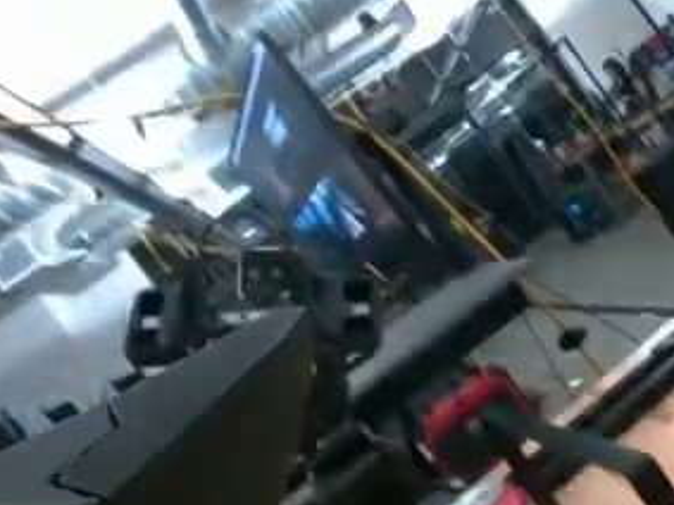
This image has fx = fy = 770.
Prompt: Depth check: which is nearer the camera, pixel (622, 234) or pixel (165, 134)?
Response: pixel (165, 134)

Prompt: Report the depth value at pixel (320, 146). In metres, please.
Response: 1.25

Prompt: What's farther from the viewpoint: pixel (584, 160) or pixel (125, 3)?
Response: pixel (584, 160)

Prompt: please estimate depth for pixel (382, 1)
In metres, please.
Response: 4.86

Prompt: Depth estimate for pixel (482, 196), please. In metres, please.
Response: 5.02

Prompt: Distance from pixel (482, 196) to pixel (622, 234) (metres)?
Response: 1.06

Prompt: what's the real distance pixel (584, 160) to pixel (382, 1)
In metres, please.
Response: 1.65

